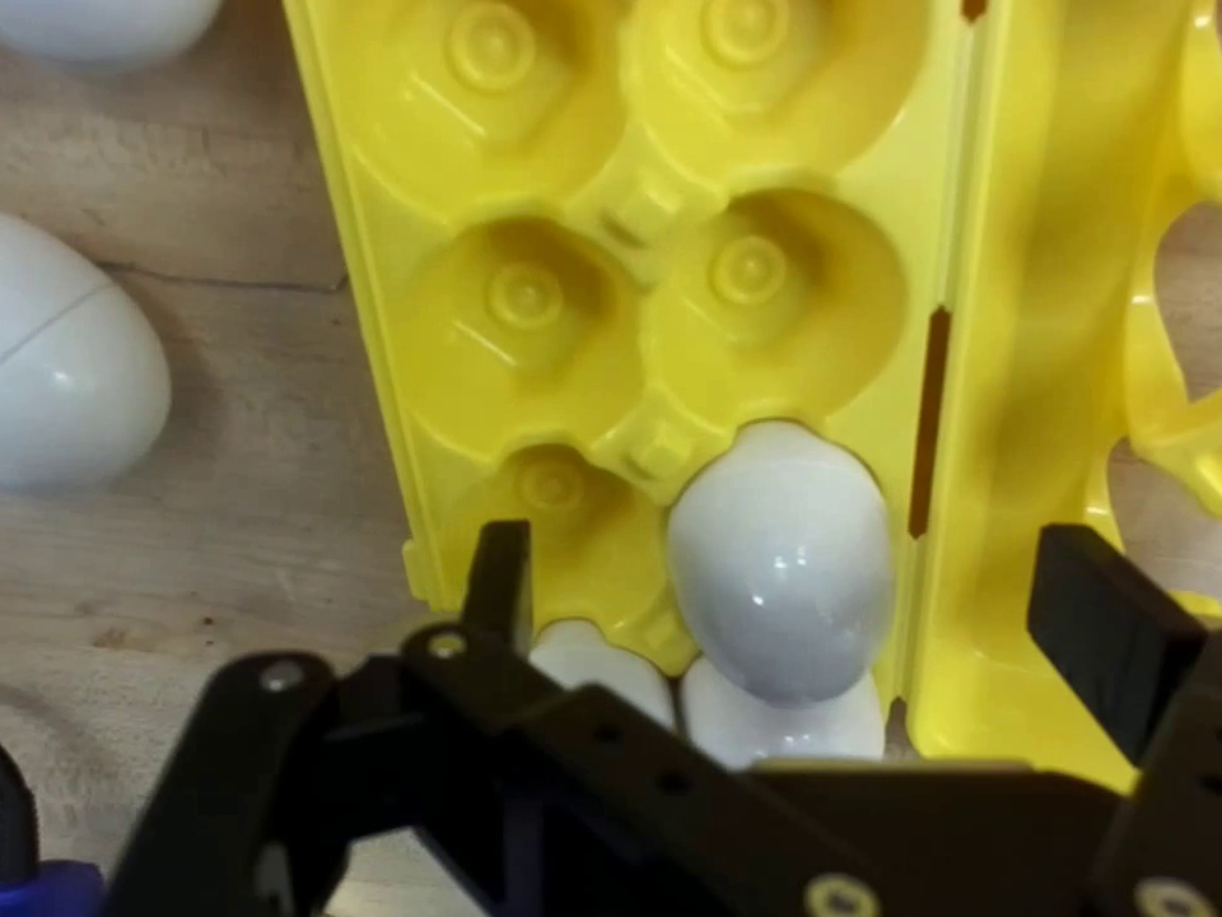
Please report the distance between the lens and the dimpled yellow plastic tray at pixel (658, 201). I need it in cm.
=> About 15.3 centimeters from the camera.
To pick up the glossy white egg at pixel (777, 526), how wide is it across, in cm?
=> Around 4.2 centimeters, I'd say.
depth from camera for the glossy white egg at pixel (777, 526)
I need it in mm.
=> Somewhere near 173 millimeters.
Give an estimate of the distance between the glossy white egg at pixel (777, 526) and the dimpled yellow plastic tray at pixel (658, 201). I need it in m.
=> Roughly 0.063 meters.
